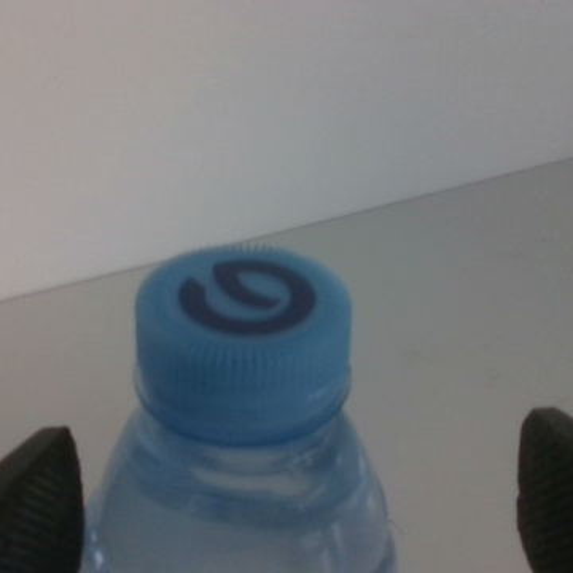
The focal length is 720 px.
Q: The blue cap seen at (244, 338): still ahead of the fingertips after they advance 46 centimetres in the direction they face?
A: Nope.
Q: Would the gripper have to move left or right to meet the blue cap seen at (244, 338)?
A: Left.
